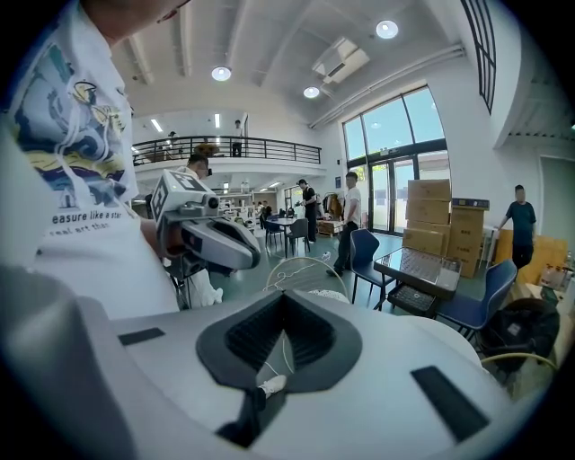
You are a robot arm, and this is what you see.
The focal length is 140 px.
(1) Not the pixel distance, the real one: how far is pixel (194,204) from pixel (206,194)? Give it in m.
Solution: 0.023
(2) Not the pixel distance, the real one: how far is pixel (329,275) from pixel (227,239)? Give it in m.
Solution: 2.132
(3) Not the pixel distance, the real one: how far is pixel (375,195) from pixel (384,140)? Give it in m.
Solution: 1.808
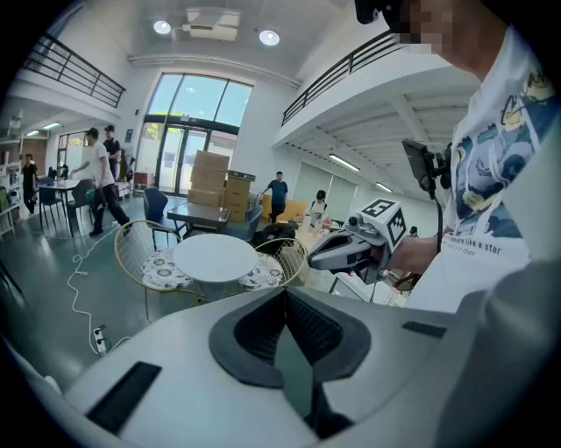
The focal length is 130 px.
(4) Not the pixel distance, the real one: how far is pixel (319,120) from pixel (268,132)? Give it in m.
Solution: 2.762
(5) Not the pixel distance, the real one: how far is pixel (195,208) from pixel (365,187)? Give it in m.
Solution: 6.846
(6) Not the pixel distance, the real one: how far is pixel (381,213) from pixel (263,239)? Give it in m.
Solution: 1.485
